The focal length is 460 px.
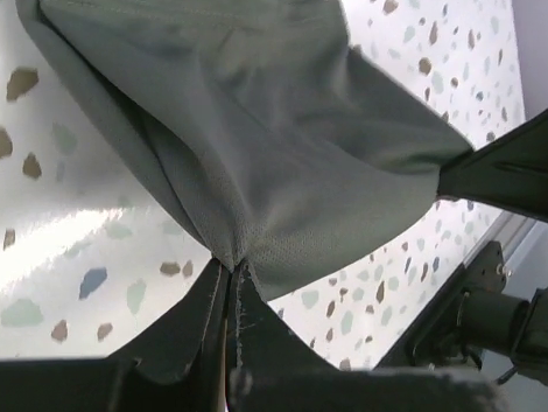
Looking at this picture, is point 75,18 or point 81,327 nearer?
point 75,18

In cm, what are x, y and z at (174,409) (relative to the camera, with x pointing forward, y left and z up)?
(4.6, 1.0, -2.0)

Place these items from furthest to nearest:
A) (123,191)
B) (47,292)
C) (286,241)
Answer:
(123,191), (47,292), (286,241)

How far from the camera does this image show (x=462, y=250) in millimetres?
521

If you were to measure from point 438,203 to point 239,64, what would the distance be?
29.1 centimetres

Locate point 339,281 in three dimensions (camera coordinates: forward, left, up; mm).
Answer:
(386, -55, -63)

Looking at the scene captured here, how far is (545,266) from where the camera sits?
0.681 meters

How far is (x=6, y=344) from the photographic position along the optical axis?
22.1 centimetres

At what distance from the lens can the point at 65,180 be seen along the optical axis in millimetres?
230

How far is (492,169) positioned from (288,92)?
0.412ft

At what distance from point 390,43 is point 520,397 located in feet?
1.815

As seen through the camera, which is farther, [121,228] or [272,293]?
[121,228]

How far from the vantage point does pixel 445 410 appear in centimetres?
3.3

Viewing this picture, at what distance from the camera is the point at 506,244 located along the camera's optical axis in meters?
0.588

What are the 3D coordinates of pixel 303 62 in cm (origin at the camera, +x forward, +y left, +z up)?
(30.5, -2.0, 9.7)

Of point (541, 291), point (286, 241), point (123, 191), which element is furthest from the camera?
point (541, 291)

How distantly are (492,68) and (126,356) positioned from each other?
21.84 inches

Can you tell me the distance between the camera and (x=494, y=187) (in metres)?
0.258

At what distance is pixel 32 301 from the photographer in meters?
0.226

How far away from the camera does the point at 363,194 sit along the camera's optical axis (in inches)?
8.03

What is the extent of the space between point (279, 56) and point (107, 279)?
17.4 cm

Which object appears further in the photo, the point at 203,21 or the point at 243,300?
the point at 203,21

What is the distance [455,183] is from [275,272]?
0.155 metres
